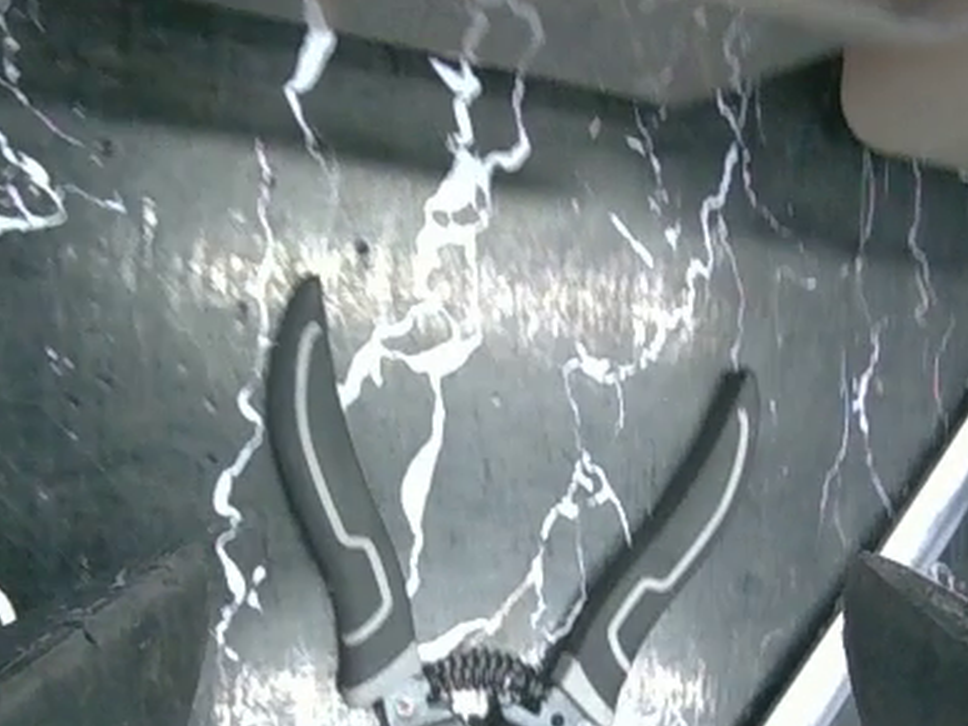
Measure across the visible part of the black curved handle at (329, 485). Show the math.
Real size ≈ 9.4 cm
Edge pixels: (282, 316), (387, 690)
Size in the image = sqrt((387 - 282)^2 + (690 - 316)^2) = 388 px
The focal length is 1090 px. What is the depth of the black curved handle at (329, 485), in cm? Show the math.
Depth = focal length * real size / size in the image = 1090 * 9.4 / 388 = 26.4 cm
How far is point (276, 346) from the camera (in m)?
0.26
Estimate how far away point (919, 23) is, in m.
0.20
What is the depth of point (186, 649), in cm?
14.3
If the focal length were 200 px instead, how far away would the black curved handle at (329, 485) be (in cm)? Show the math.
Depth = focal length * real size / size in the image = 200 * 9.4 / 388 = 4.8 cm
